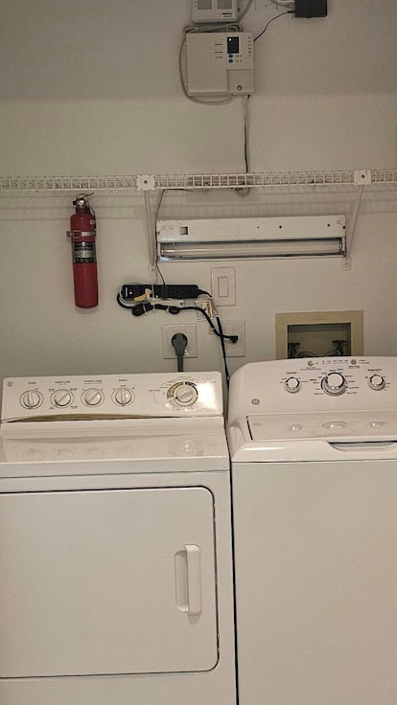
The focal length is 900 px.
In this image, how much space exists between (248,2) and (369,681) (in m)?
2.00

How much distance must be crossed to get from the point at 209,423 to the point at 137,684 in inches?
29.5

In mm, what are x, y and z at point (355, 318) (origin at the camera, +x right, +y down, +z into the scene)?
(506, -109, 2902)

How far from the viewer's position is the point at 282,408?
263cm

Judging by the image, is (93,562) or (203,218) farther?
(203,218)

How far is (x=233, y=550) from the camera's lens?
219 centimetres

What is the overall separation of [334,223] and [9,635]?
1.55 meters

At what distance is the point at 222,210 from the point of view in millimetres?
2866

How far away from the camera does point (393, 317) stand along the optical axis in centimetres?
290

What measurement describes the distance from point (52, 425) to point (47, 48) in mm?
1167

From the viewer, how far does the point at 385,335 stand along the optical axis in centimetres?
291

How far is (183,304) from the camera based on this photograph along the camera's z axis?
9.46ft

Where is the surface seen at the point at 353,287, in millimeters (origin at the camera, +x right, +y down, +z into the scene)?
(498, -207, 2893)

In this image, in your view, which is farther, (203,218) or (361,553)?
(203,218)

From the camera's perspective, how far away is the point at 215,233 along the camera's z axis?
283 cm

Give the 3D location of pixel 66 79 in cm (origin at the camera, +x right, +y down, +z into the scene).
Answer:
(-41, -84, 282)

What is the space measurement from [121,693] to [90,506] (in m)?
0.48

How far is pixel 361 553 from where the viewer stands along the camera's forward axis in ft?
7.13

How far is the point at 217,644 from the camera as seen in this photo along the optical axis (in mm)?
2200

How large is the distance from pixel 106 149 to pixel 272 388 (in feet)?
3.00

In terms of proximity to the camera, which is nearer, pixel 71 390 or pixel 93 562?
pixel 93 562
